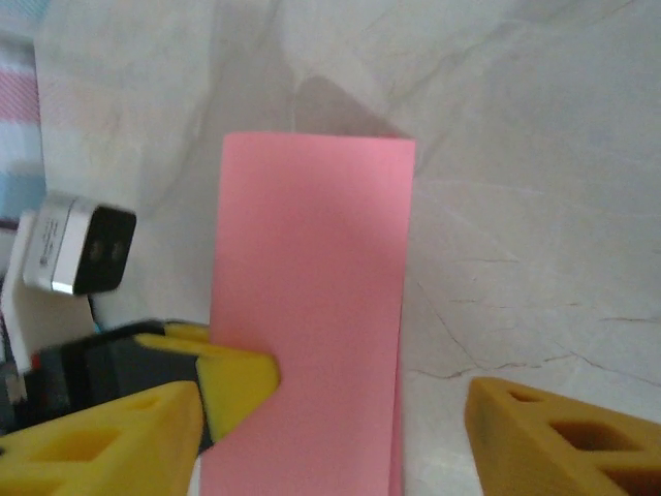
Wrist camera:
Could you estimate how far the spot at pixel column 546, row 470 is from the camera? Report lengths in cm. 6.1 cm
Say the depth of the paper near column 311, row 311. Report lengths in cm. 18.7 cm
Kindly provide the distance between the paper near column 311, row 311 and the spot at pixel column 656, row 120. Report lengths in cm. 14.2 cm
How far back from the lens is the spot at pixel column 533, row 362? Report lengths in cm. 14.8 cm
